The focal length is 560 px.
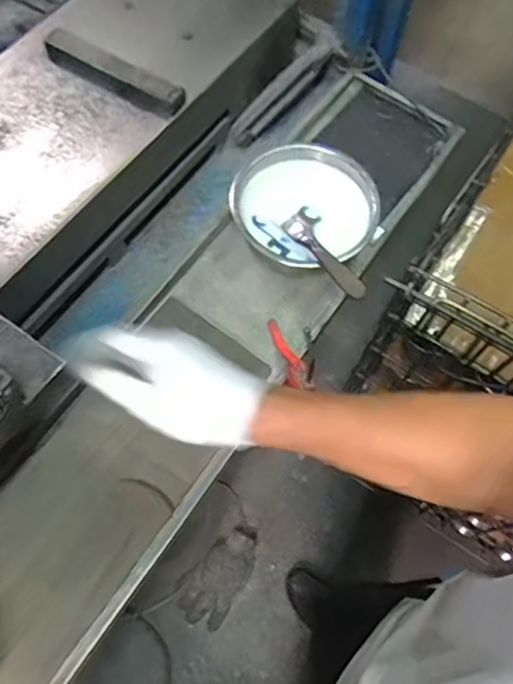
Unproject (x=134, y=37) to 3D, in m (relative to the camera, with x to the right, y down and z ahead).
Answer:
(-0.161, -0.402, 0.734)

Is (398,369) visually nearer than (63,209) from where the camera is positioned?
No

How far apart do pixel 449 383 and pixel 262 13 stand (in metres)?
0.530

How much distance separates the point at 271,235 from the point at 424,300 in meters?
0.189

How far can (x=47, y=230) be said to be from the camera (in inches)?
24.00

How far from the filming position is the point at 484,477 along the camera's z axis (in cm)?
39.1

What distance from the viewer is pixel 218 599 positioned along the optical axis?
125.2cm

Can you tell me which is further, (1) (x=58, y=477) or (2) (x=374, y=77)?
(2) (x=374, y=77)

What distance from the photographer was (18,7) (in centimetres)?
88.8

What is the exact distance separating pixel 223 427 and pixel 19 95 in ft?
1.737

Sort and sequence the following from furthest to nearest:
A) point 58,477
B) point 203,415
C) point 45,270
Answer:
point 45,270
point 58,477
point 203,415

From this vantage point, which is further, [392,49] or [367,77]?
[392,49]

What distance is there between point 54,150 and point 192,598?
999mm

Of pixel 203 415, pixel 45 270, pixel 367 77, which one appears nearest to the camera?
pixel 203 415

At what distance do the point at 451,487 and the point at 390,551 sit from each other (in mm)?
986

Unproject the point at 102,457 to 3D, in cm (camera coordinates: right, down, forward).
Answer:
(-16.1, 12.0, 58.3)

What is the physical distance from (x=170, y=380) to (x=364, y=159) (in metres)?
0.546

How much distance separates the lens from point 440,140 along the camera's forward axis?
29.33 inches

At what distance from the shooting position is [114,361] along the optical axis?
1.289ft

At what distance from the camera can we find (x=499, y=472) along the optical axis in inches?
15.22

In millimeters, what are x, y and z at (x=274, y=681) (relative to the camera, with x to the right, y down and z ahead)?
(37, 724, 1199)

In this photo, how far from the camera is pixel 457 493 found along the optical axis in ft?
1.315

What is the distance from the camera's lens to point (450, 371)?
2.326 feet
